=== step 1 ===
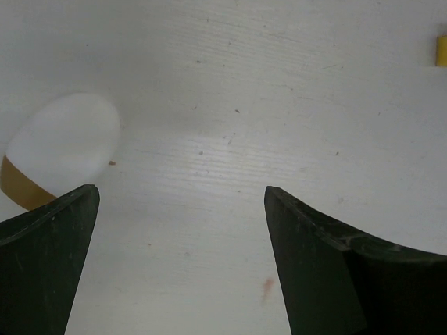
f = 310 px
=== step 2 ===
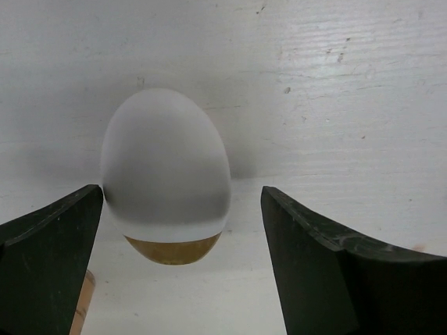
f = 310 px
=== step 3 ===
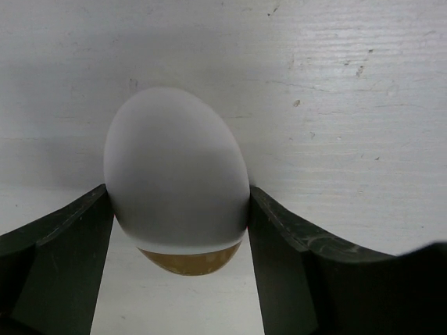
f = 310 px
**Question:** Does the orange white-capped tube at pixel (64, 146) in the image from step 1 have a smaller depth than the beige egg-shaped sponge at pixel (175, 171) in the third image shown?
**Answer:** no

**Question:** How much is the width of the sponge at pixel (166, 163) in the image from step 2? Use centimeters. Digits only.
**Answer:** 6.6

